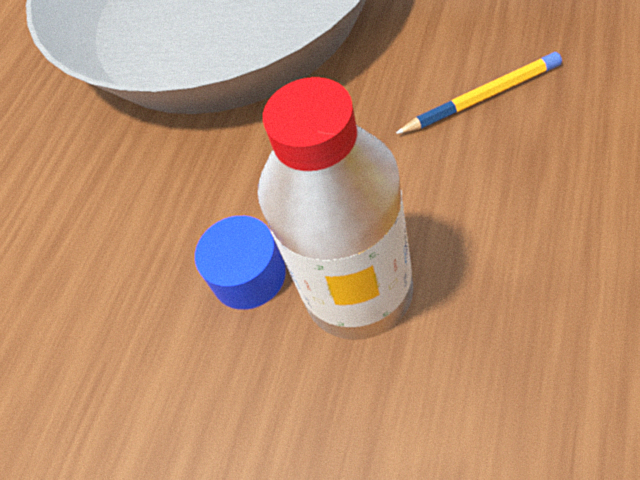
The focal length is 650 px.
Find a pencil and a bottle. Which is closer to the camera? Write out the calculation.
Pencil: pixel (483, 92), depth: about 36.4 cm
Bottle: pixel (335, 210), depth: about 22.7 cm
Compare the depths: 22.7 < 36.4
Answer: bottle
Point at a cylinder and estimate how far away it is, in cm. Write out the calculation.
Position in the image: (240, 262)
Edge pixels: (219, 221), (261, 304)
Apparent span = sqrt((261 - 219)^2 + (304 - 221)^2) = 93 px
Physical span: about 4.6 cm
Depth = focal length * physical span / apparent span = 650 * 4.6 / 93 = 32.2 cm
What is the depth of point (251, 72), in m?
0.35
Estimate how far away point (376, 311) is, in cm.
28.6
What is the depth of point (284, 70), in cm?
37.2
